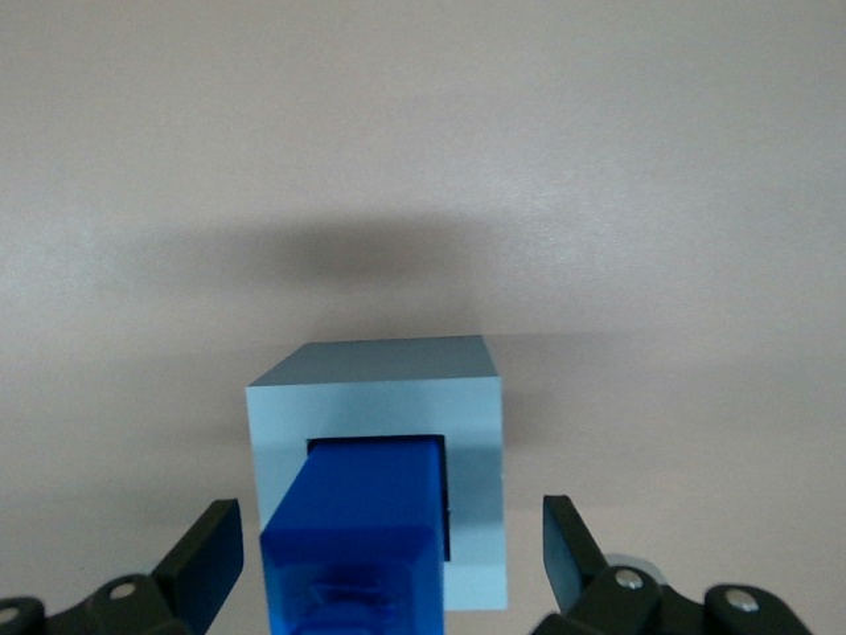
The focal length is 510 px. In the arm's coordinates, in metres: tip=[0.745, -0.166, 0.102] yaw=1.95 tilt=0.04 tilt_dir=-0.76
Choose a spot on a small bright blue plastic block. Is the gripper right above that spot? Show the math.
Small bright blue plastic block: pixel (353, 535)
Going straight down, the gripper lands at: (396, 493)
Gap right in the picture ≈ -0.009 m
Gap up in the picture ≈ 0.002 m
Picture right, in the arm's axes = (cos(yaw), sin(yaw)) = (cos(1.95), sin(1.95)) = (-0.370, 0.929)
Picture up, in the arm's axes = (-sin(yaw), cos(yaw)) = (-0.929, -0.370)
Move = gap right × picture right + gap up × picture up = -0.009 × (-0.370, 0.929) + 0.002 × (-0.929, -0.370) = (0.001, -0.009) m
Goal = tip + move = (0.745, -0.166) + (0.001, -0.009) = (0.746, -0.175) m
Length of the move = √(0.001² + (-0.009)²) = 0.009 m
Lined up (within 0.02 m)? 0.009 < 0.02, so yes
